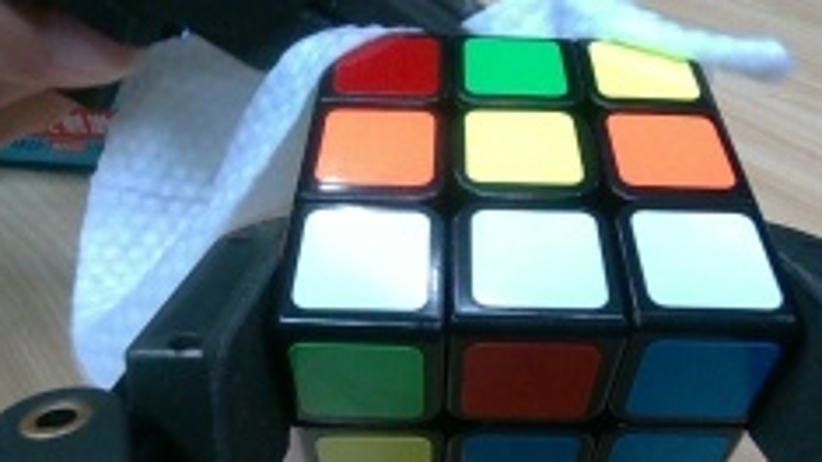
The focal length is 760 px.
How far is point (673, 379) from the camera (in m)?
0.084
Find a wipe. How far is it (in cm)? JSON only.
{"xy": [173, 208], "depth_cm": 14.5}
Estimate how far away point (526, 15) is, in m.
0.133
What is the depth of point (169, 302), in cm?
7.5
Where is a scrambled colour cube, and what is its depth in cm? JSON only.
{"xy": [522, 278], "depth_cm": 8.1}
